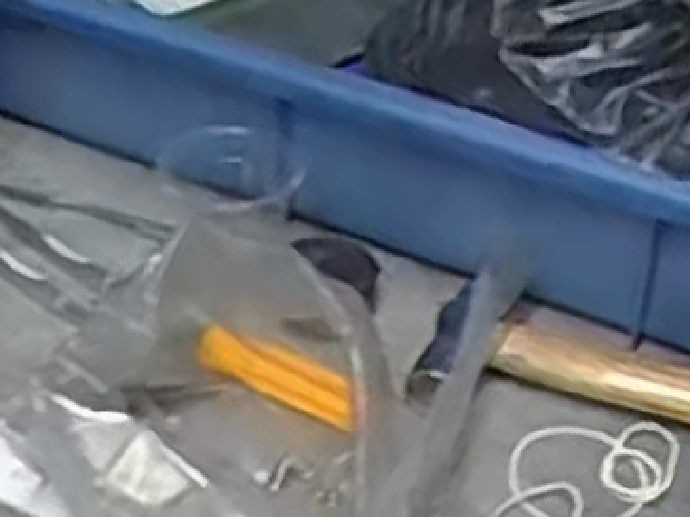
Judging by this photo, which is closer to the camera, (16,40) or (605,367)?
(605,367)

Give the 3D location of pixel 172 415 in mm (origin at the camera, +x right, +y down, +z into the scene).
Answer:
(-58, 52, 462)

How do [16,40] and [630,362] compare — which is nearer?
[630,362]

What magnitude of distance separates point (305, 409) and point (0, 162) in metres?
0.196

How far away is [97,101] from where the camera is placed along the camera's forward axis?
56.0 cm

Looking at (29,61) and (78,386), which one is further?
(29,61)

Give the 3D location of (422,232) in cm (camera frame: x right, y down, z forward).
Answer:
(3.0, -1.0, 52.1)

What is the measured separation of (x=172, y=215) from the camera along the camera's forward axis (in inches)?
21.37

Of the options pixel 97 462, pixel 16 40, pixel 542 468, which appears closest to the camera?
pixel 97 462

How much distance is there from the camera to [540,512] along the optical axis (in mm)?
431

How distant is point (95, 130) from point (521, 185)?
19.8 cm

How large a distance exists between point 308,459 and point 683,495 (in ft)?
0.401

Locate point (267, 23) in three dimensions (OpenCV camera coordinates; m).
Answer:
(-0.039, -0.118, 0.678)

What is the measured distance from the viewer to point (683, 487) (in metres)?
0.440

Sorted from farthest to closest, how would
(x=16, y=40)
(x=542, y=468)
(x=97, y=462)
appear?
(x=16, y=40), (x=542, y=468), (x=97, y=462)

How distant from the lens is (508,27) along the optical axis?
1.512 ft

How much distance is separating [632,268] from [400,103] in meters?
0.101

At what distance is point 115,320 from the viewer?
0.420 meters

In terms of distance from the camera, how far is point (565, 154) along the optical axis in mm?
456

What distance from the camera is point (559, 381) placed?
46.9 centimetres

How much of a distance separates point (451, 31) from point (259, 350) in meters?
0.138

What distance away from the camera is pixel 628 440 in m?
0.456

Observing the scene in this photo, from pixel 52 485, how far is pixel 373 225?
0.165 metres
